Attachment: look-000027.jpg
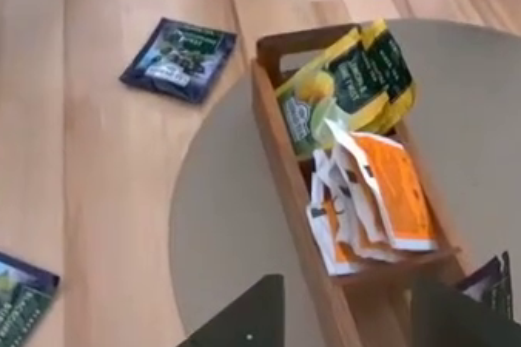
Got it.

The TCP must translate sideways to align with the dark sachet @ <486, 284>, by 2.7 inches to the right.
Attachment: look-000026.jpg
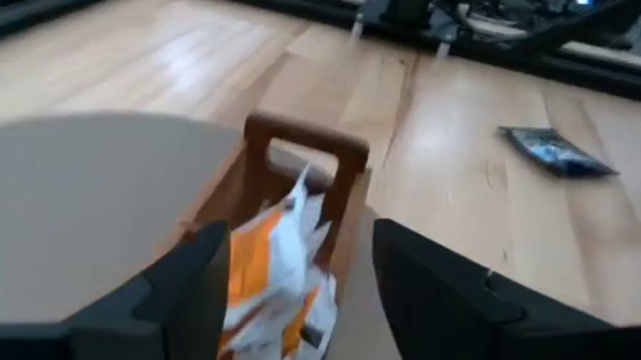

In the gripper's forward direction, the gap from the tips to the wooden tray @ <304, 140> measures 5.1 inches.
